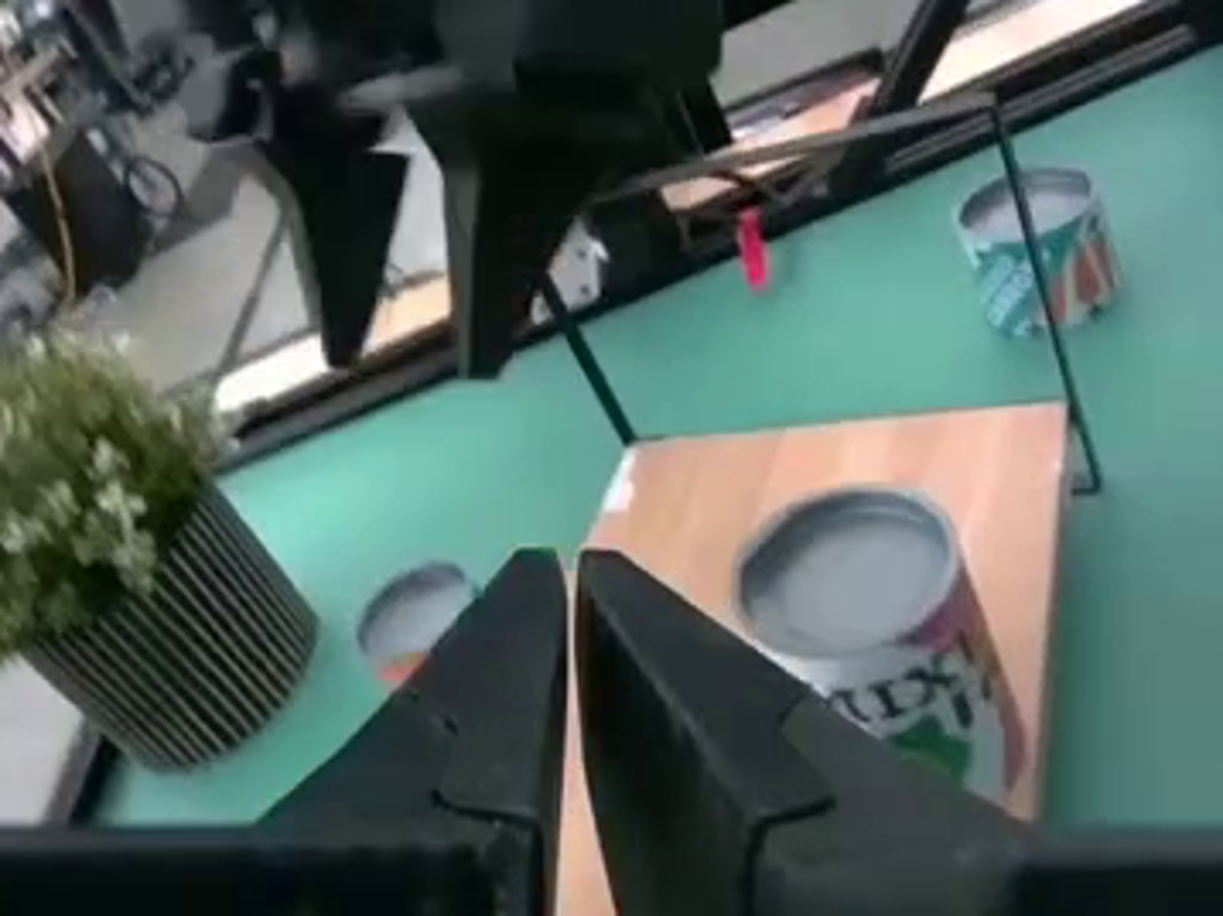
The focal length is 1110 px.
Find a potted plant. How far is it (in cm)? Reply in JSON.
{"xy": [83, 558], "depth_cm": 50.6}
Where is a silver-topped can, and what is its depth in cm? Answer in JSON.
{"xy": [1060, 193], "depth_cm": 51.0}
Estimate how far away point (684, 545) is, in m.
0.474
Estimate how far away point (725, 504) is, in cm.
48.1
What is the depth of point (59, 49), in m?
4.975
